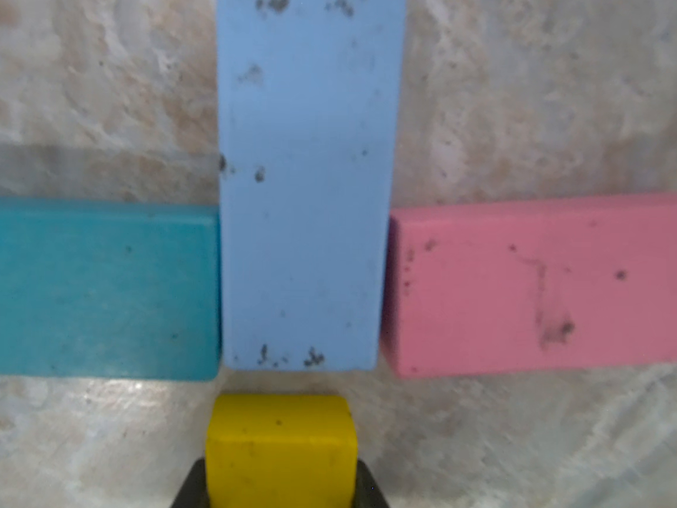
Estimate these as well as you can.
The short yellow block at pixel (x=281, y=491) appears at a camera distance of 0.077 metres.
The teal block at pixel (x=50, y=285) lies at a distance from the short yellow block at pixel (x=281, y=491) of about 0.057 metres.
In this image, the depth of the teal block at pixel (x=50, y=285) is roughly 0.063 metres.
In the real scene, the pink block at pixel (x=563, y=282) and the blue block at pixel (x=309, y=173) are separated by 0.050 metres, point to point.
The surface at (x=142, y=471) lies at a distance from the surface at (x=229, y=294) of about 0.055 metres.
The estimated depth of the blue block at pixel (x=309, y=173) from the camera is 0.067 metres.
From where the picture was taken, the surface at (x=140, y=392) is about 0.085 metres away.
